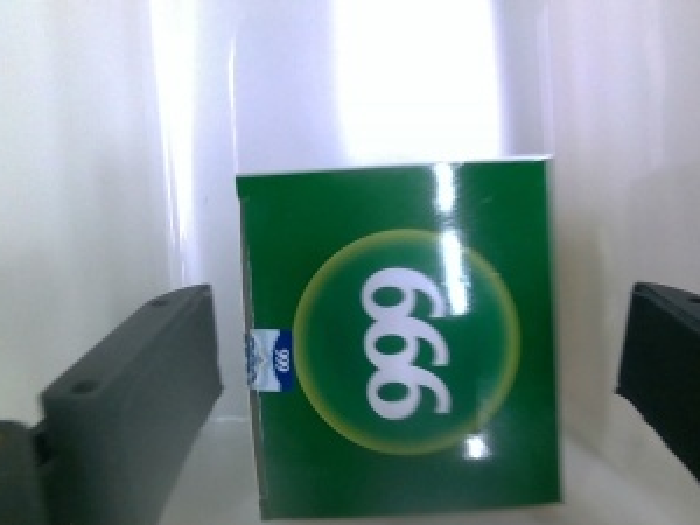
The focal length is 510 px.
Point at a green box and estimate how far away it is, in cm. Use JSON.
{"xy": [402, 313], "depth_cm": 12.5}
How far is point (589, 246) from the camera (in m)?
0.21
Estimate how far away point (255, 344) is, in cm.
12.6
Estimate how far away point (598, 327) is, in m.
0.21
